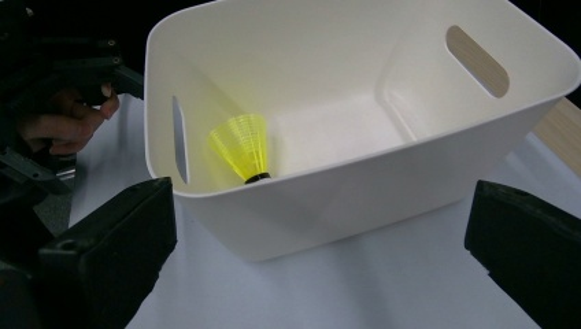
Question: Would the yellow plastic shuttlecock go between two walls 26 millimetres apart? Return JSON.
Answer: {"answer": false}

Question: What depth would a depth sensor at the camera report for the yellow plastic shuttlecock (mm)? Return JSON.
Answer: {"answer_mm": 290}

